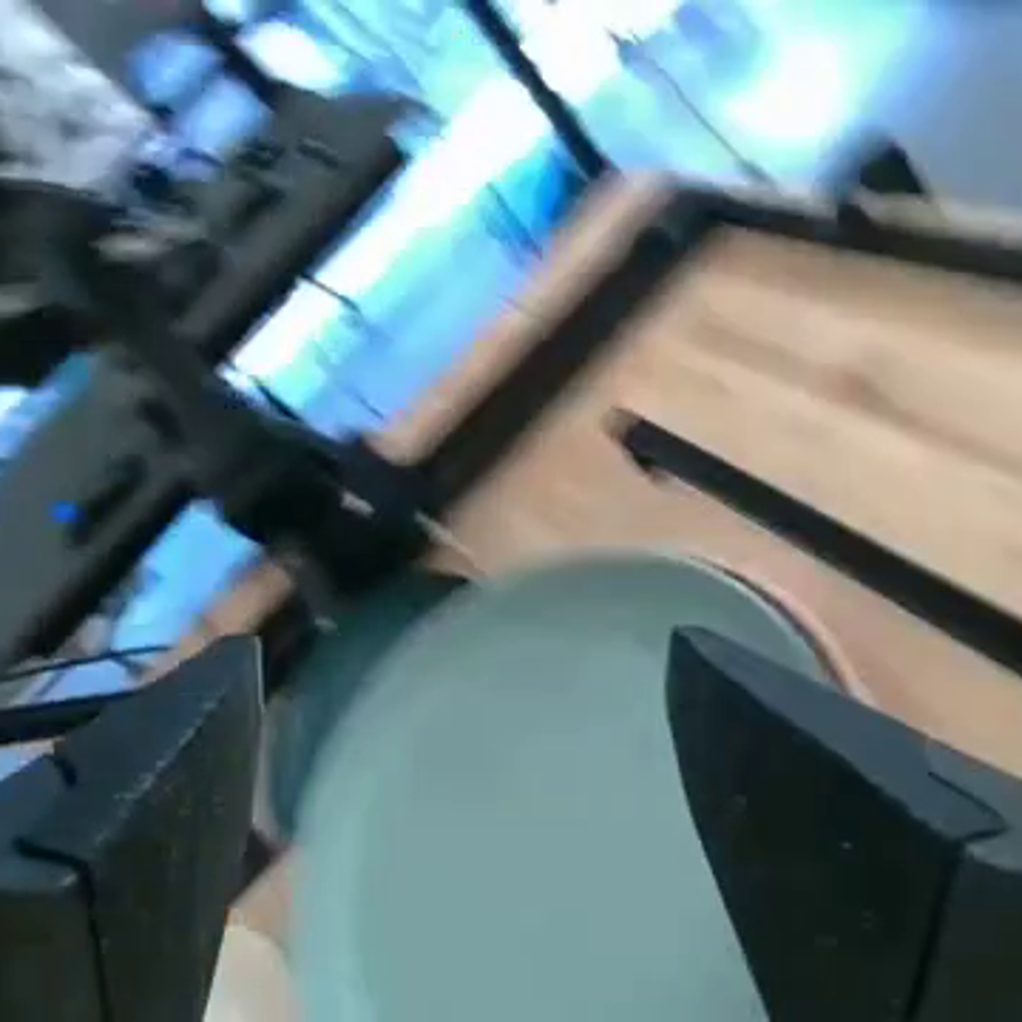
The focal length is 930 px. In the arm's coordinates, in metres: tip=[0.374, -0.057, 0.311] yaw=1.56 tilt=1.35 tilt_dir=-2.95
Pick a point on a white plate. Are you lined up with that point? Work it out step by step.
White plate: pixel (509, 895)
Where the gripper would land if lowered vertically: right of the picture
Offset right in the picture ~ -0.103 m
Offset up in the picture ~ 0.081 m
Picture right, in the arm's axes = (cos(yaw), sin(yaw)) = (cos(1.56), sin(1.56)) = (0.011, 1.000)
Picture up, in the arm's axes = (-sin(yaw), cos(yaw)) = (-1.000, 0.011)
Move = offset right * picture right + offset up * picture up = -0.103 * (0.011, 1.000) + 0.081 * (-1.000, 0.011) = (-0.082, -0.102) m
Target = tip + move = (0.374, -0.057) + (-0.082, -0.102) = (0.292, -0.159) m
Length of the move = sqrt((-0.082)**2 + (-0.102)**2) = 0.131 m
Lined up (within 0.02 m)? 0.131 >= 0.02, so no
